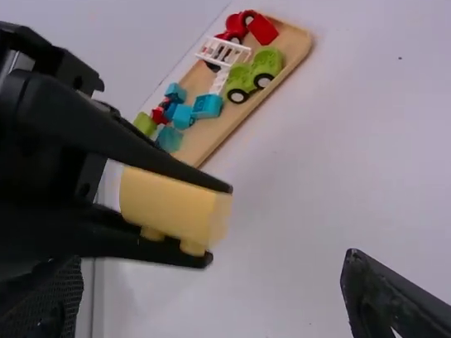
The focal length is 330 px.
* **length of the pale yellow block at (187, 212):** 4.0 centimeters.
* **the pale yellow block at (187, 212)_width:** 1.9 centimeters.
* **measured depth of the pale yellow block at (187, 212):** 10.9 centimeters.
